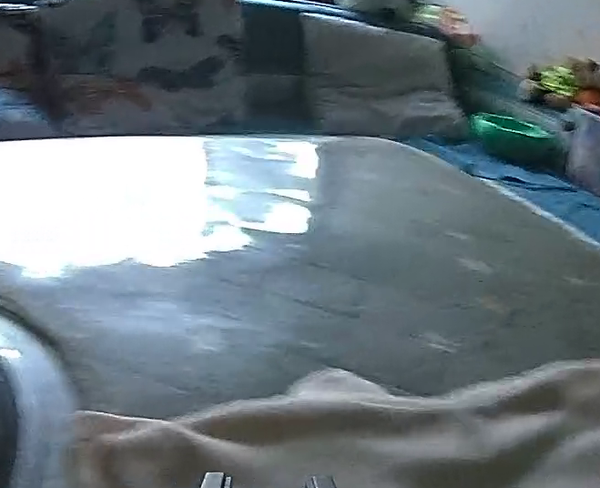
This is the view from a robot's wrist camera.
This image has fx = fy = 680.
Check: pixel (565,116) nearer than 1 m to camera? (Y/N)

N.

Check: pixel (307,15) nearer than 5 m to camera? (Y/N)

Y.

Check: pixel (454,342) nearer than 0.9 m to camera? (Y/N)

Y.

